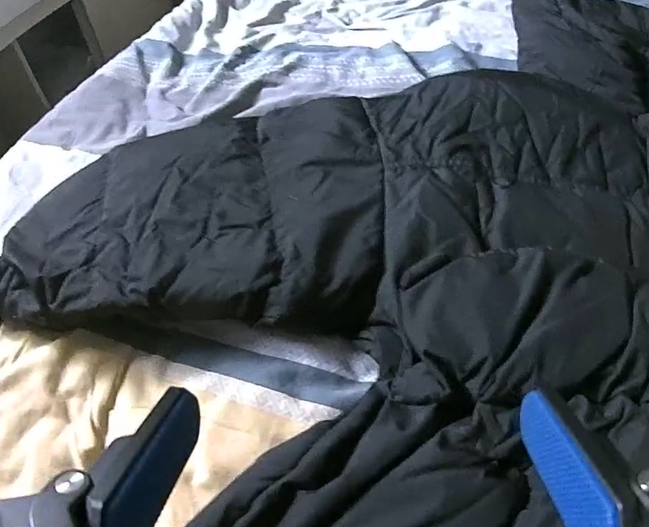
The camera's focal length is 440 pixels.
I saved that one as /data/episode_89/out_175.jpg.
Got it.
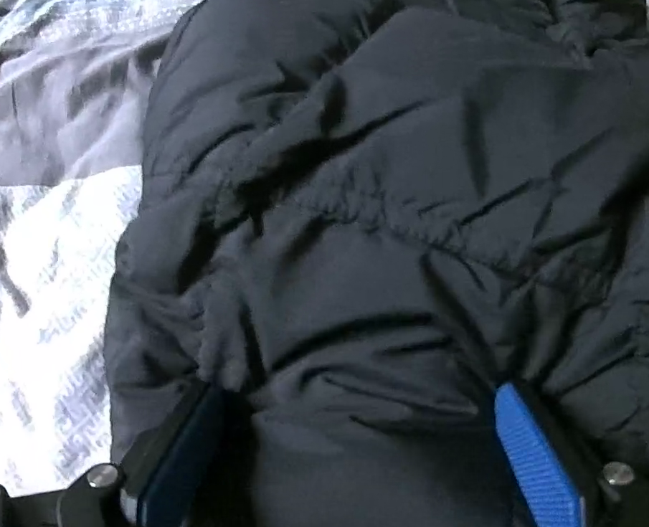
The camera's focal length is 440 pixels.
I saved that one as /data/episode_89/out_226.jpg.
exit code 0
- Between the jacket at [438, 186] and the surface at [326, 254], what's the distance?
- Approximately 3.3 cm.
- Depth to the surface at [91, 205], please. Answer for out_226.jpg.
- Approximately 19.1 cm.
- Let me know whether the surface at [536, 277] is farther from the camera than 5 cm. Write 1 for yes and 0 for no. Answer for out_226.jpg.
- 1
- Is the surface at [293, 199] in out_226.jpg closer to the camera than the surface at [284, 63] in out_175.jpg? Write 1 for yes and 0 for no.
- 1
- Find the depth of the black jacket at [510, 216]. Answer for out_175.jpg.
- Approximately 26.0 cm.
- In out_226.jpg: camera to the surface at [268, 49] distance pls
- Approximately 13.8 cm.
